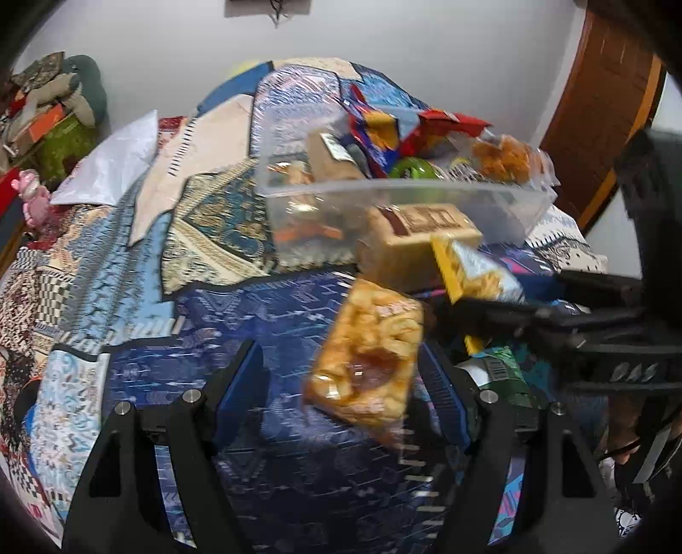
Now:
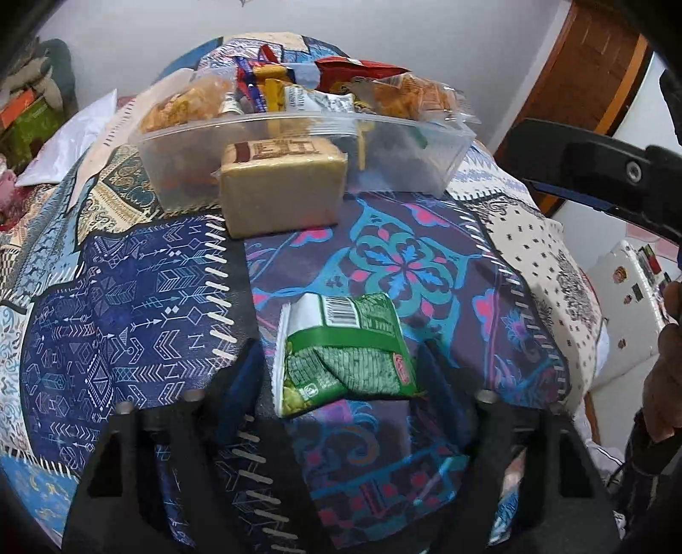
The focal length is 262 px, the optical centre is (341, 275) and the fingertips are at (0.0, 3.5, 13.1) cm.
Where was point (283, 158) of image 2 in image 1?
[437, 232]
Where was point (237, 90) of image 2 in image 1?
[347, 136]
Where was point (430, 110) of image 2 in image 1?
[529, 175]
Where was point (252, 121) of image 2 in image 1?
[395, 187]
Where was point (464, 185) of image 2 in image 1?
[533, 229]
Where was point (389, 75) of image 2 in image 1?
[482, 131]
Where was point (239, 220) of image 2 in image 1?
[384, 285]
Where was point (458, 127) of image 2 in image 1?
[545, 189]
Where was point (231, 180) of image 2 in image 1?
[393, 252]
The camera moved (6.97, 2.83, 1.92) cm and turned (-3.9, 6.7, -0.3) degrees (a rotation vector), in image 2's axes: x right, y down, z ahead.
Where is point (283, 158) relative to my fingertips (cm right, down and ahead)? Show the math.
In image 1: (437, 232)
Lens distortion: too large to triangulate
Estimated depth ≈ 12.7 cm
Right of the camera ≈ -3.1 cm
Down from the camera ≈ -6.2 cm
Offset = (right, down, depth) - fingertips = (-3.1, -6.2, 12.7) - (0.0, 3.5, 13.1) = (-3.1, -9.7, -0.4) cm
Between the fingers? no
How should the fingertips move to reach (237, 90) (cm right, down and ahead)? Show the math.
In image 1: (347, 136)
Lens distortion: too large to triangulate
Estimated depth ≈ 16.5 cm
Right of the camera ≈ -8.7 cm
Down from the camera ≈ -15.5 cm
Offset = (right, down, depth) - fingertips = (-8.7, -15.5, 16.5) - (0.0, 3.5, 13.1) = (-8.7, -19.0, 3.4) cm
Between the fingers? no
